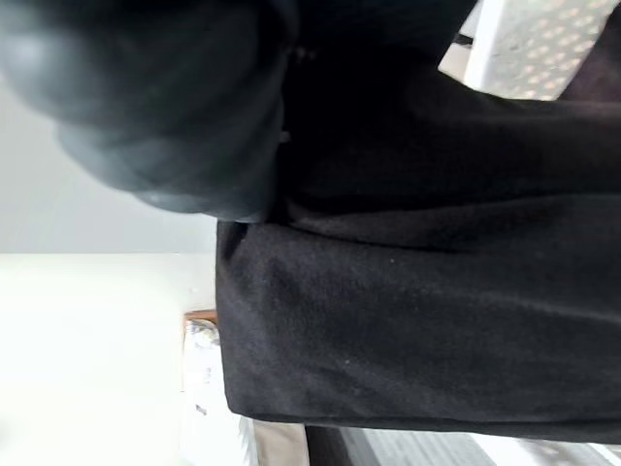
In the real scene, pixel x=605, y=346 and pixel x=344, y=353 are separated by 7.4 cm, point to point.
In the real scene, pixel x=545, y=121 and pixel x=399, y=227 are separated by 4.9 cm, point to point.
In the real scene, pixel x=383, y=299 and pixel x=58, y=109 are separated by 7.9 cm, point to point.
